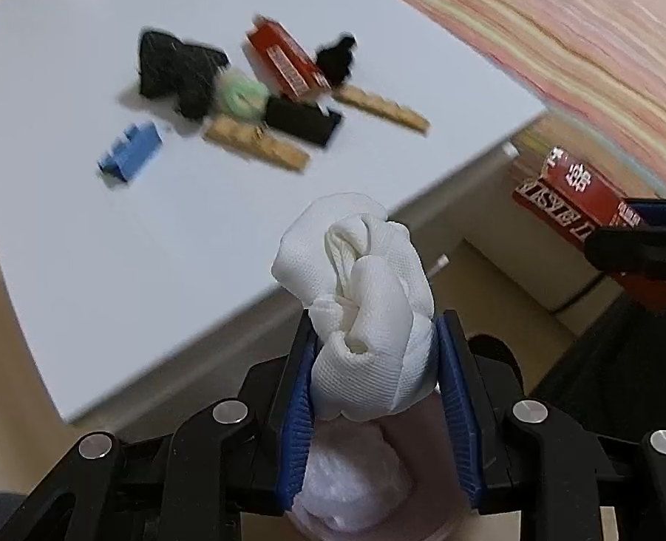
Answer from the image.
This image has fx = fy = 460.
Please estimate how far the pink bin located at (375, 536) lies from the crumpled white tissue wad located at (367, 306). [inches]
Somewhere around 20.0 inches.

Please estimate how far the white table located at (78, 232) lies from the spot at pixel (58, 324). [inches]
Somewhere around 1.8 inches.

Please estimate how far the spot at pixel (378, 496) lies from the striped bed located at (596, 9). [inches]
Somewhere around 32.7 inches.

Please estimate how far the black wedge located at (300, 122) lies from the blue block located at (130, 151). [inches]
Somewhere around 3.6 inches.

